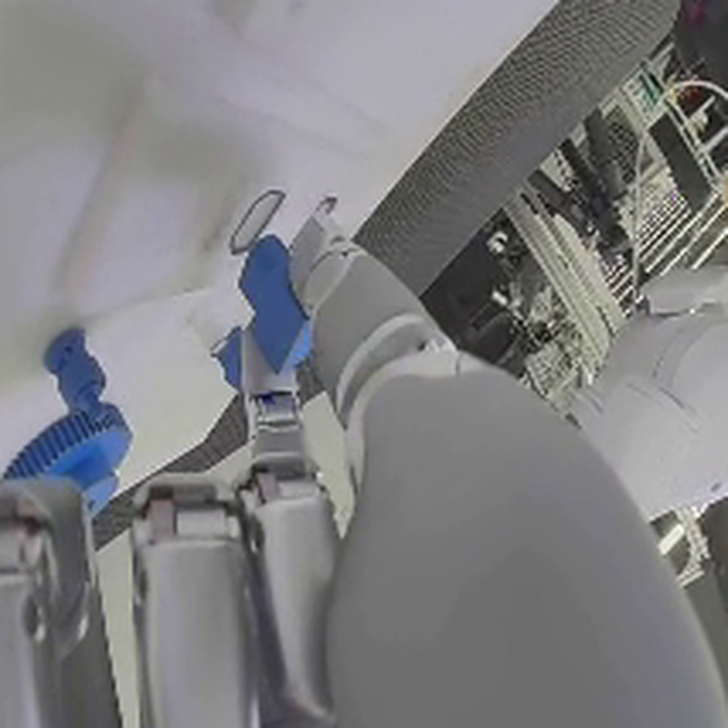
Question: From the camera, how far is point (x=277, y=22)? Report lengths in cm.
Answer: Approx. 9.5 cm.

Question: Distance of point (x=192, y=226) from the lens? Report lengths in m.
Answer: Approx. 0.132 m.

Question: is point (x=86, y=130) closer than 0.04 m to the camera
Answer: No.

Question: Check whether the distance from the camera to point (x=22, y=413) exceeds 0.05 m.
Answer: Yes.

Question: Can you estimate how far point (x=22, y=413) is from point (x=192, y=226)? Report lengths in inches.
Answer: Approx. 2.9 in.

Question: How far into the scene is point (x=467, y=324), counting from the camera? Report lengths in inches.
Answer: Approx. 76.9 in.

